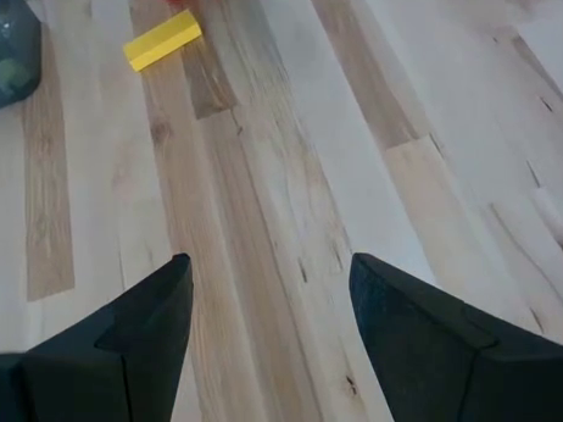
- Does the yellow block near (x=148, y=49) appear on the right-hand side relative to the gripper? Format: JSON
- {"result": false}
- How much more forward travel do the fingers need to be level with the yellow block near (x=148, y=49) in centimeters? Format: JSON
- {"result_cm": 31}
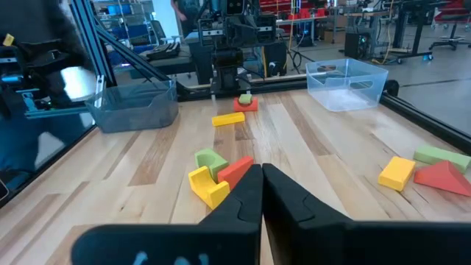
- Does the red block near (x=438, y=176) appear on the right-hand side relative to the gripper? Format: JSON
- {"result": true}
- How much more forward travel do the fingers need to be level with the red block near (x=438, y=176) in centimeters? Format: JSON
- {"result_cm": 17}
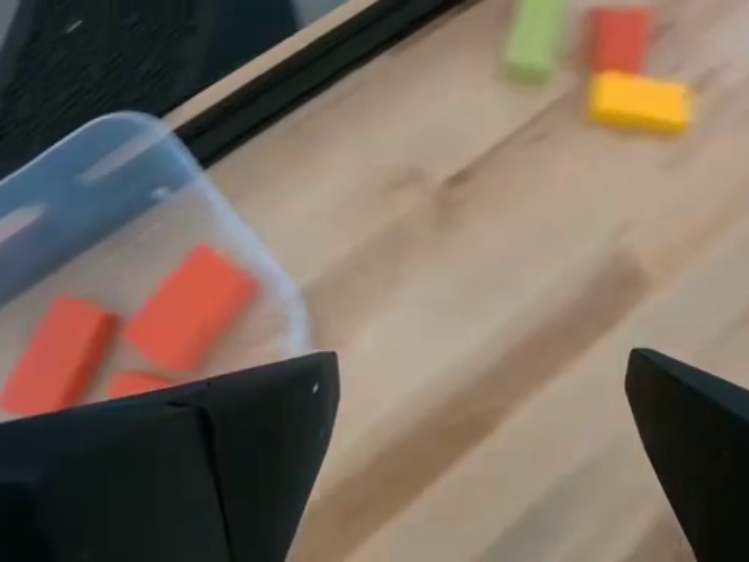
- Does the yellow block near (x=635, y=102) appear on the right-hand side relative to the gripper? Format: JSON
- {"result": true}
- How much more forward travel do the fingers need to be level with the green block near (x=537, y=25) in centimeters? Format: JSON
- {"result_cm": 26}
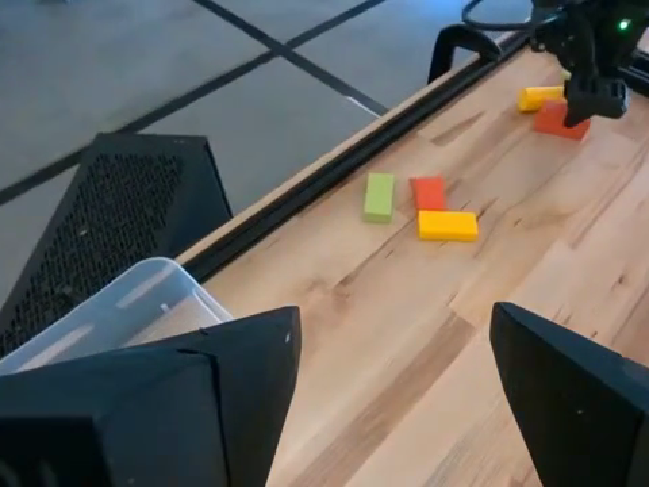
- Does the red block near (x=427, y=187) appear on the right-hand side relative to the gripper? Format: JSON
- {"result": true}
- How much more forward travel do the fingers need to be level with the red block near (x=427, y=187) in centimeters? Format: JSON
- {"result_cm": 39}
